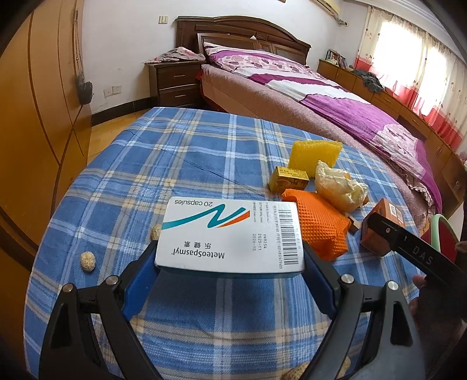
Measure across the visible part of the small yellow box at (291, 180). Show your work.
Actual span: about 4.6 cm
Opposite edges: (269, 178), (308, 183)
Span in the image = sqrt((308 - 269)^2 + (183 - 178)^2) = 39 px
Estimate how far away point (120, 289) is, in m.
0.062
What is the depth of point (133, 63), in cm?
115.0
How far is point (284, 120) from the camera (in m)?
0.858
